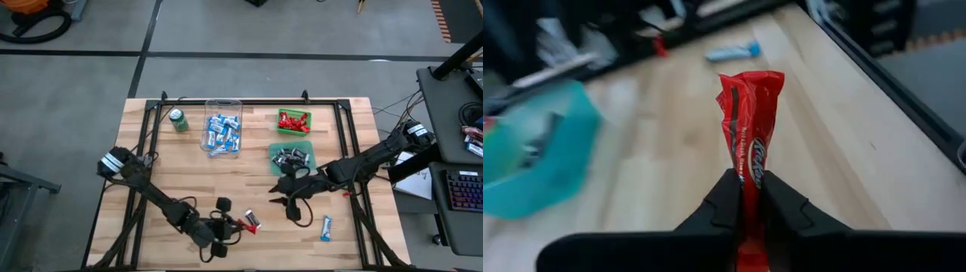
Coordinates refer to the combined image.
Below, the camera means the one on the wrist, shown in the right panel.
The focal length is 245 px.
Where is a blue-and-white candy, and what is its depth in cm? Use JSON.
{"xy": [732, 52], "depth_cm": 39.2}
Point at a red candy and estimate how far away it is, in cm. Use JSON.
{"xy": [751, 114], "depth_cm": 9.4}
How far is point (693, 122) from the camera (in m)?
0.321
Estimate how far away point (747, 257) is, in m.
0.092
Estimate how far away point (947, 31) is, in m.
1.426
